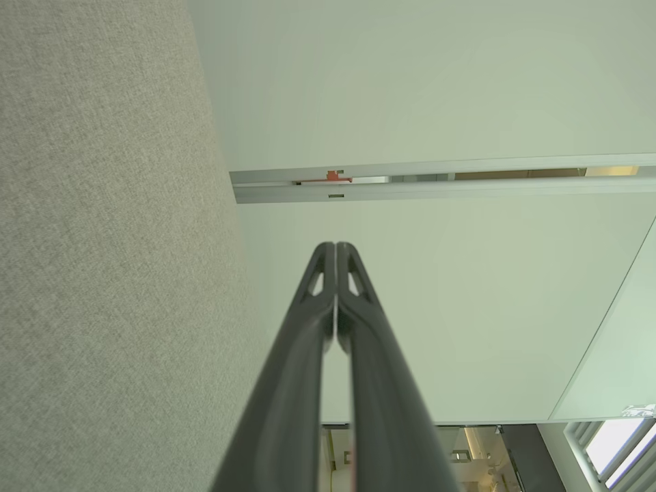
What depth would a depth sensor at the camera report for pixel (486, 209), in centimeters? Answer: 76.6 cm.
Using depth, how far is pixel (56, 190) from pixel (486, 209), in centimeters? Answer: 78.8 cm.
depth of pixel (142, 376)
In centimeters, please. Answer: 22.8 cm.
does pixel (1, 476) sit closer to the lens than pixel (237, 324) does Answer: Yes.
How much greater is the camera distance to pixel (541, 168) than to pixel (56, 190), in centimeters? Answer: 56.6 cm.
